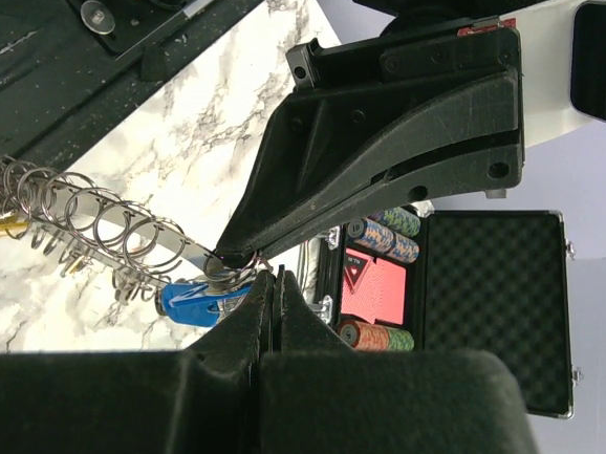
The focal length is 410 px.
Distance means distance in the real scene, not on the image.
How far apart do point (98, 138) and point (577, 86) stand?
356 millimetres

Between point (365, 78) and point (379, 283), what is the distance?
17.79 inches

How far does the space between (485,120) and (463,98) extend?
1.3cm

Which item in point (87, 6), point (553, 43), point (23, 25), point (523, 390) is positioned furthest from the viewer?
point (523, 390)

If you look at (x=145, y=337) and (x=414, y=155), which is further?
(x=145, y=337)

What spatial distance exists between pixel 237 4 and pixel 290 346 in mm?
526

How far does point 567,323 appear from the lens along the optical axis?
594 millimetres

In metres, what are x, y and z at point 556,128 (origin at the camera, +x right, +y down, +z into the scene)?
(0.105, -0.041, 0.171)

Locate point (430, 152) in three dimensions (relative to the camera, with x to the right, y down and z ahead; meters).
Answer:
(0.051, -0.030, 0.164)

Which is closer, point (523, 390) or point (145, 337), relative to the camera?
point (145, 337)

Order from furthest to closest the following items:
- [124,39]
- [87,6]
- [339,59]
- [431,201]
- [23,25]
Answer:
[431,201] > [124,39] > [87,6] > [23,25] > [339,59]

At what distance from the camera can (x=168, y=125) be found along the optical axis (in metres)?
0.41

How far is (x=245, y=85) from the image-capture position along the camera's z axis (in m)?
0.50

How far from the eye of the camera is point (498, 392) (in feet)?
0.11

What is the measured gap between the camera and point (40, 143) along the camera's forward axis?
1.077ft

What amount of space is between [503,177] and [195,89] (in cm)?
36.4

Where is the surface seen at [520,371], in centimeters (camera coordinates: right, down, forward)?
(31.5, 20.9, 59.8)

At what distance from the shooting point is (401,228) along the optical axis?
25.34 inches

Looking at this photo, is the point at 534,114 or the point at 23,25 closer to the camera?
the point at 534,114

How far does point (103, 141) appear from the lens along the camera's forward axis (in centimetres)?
36.2

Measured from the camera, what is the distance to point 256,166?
177 millimetres

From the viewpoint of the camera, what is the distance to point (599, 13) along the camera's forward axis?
137 mm

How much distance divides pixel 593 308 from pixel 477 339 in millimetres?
271
